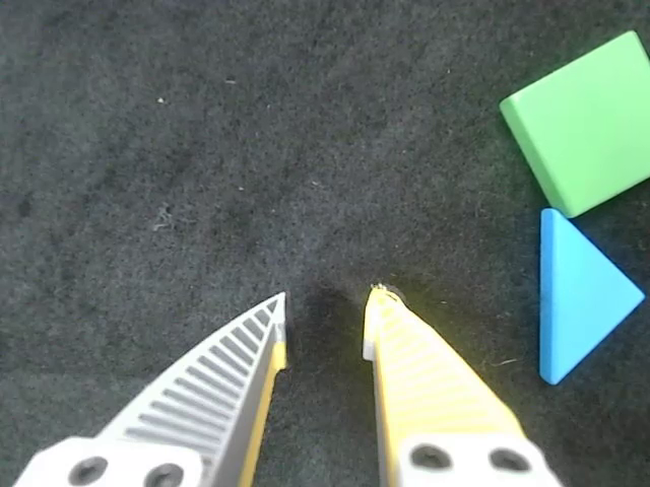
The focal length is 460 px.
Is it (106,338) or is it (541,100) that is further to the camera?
(106,338)

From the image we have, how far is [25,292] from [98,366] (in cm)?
3.0

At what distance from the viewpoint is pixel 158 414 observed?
8.4cm

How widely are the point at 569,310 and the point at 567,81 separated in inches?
2.29

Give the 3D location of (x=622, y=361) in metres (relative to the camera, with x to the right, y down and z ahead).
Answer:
(0.086, 0.035, 0.129)

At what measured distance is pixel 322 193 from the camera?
12.9cm

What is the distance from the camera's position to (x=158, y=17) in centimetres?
12.6

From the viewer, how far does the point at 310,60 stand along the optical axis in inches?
4.92

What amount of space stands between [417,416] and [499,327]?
0.055 meters

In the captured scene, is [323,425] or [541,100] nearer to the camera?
[541,100]

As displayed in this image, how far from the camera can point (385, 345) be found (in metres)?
0.107

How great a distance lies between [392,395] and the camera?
9.3 centimetres

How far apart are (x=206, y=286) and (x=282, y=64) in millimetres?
66

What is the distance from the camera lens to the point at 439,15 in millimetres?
123

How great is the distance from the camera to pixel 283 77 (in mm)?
126

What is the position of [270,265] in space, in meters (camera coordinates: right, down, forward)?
(-0.012, 0.008, 0.132)

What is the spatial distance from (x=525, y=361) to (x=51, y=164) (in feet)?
0.476

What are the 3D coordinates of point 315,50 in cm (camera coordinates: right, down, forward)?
(0.0, -5.1, 12.5)

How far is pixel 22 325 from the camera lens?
13.7 cm
